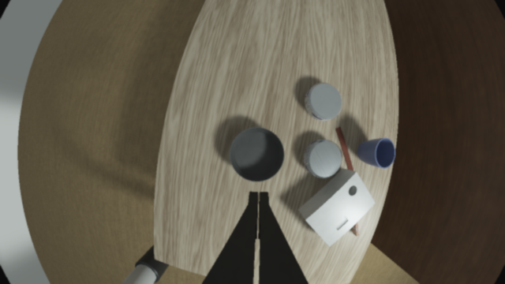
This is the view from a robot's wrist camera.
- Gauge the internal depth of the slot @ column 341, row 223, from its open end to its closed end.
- Around 5 mm.
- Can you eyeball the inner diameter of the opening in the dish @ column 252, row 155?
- Around 106 mm.
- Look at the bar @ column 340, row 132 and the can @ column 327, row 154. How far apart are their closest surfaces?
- Around 20 mm.
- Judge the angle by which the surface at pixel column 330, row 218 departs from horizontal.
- Around 0 degrees.
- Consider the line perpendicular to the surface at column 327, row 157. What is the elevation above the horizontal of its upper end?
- Around 90 degrees.
